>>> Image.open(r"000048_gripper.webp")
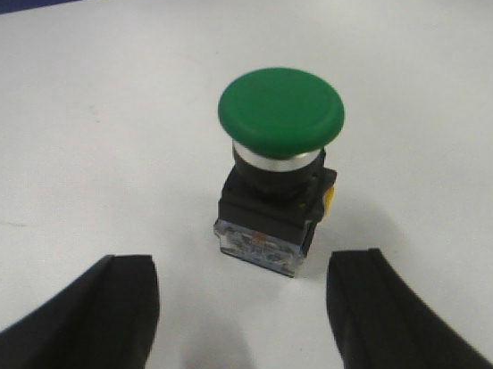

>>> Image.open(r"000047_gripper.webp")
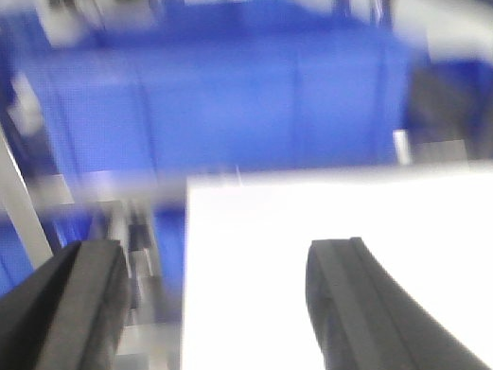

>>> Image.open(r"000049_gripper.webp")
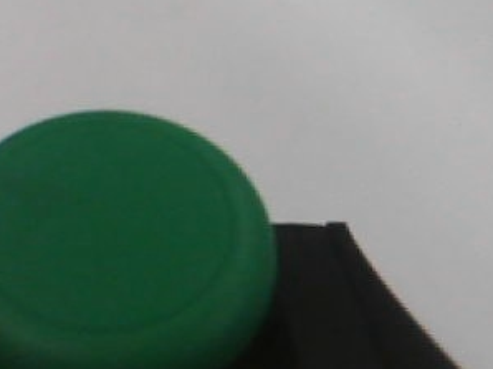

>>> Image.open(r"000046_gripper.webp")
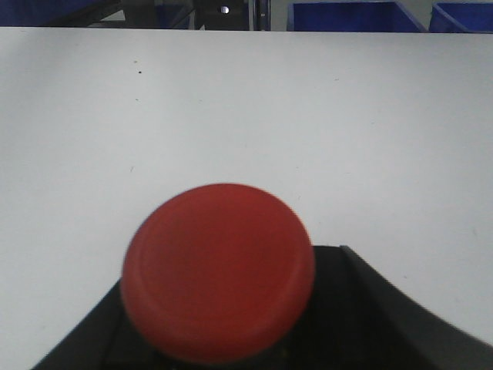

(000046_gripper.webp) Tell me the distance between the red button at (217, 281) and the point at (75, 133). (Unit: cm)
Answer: That's roughly 16.8 cm.
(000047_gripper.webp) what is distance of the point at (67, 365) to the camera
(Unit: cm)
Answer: Approximately 8.0 cm.
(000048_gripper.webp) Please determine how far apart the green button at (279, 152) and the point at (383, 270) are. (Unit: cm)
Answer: About 4.1 cm apart.
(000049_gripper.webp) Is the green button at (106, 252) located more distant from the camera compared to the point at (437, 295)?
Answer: no
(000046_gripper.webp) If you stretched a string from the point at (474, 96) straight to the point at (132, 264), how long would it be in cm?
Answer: The distance is about 22.3 cm.
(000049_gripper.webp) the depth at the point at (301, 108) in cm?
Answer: I'd say 21.5 cm.
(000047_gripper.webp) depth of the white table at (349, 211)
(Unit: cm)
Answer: It's 48.2 cm away.
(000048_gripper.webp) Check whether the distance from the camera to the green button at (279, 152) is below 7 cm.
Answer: no
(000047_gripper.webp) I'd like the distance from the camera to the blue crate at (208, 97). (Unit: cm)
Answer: Somewhere near 54.8 cm.
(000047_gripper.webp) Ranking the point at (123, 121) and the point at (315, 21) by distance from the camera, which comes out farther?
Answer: The point at (315, 21) lies farther out.
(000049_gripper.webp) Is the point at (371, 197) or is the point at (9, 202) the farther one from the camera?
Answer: the point at (371, 197)
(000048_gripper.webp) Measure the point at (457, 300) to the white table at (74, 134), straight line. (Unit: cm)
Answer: 18.8 cm or so.
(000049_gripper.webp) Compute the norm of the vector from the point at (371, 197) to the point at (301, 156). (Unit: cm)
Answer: I'd say 1.9 cm.
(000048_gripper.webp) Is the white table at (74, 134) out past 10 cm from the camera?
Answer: yes
